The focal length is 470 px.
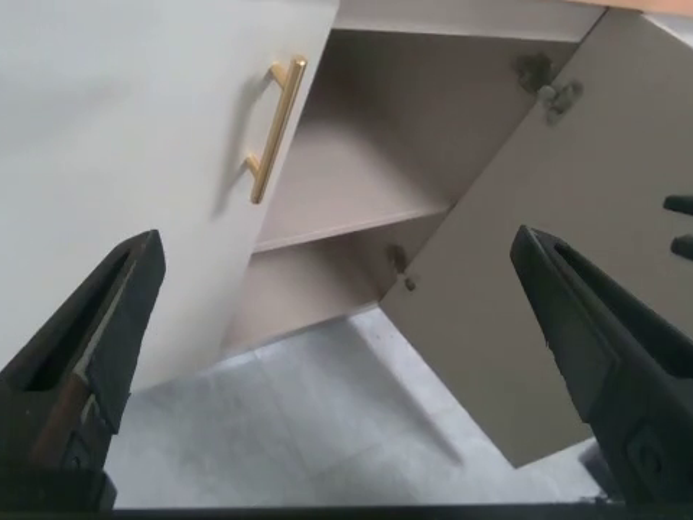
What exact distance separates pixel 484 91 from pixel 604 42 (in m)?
0.17

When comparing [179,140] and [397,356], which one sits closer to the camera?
[179,140]

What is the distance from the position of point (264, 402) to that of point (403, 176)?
0.48m

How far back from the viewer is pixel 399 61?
2.653 ft

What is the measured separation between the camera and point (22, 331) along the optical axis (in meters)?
0.44

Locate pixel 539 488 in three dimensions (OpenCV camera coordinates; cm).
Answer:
(42.4, 50.8, 106.2)

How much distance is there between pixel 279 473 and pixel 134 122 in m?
0.68

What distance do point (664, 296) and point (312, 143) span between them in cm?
51.4

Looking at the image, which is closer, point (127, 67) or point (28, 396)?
point (28, 396)

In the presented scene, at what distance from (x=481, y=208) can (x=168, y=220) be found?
486 millimetres

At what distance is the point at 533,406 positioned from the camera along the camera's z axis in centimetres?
77.9

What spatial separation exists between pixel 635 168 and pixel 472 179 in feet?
0.74

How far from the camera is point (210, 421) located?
0.81m

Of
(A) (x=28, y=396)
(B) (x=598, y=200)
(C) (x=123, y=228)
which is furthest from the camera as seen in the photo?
(B) (x=598, y=200)

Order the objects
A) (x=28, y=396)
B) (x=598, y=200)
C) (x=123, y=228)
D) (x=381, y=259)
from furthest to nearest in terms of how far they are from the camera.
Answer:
(x=381, y=259) > (x=598, y=200) > (x=123, y=228) > (x=28, y=396)

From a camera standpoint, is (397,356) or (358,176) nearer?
(358,176)

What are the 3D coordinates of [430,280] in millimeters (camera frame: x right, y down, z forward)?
(149, 38, 858)

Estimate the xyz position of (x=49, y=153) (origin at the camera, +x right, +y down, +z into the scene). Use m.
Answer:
(-0.211, -0.075, 0.314)

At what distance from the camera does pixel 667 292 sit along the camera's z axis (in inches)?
23.03

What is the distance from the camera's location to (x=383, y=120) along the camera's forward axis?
858mm

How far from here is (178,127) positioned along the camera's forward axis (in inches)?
14.25

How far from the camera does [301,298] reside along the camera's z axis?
892mm

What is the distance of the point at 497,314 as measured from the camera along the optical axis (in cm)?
77.8
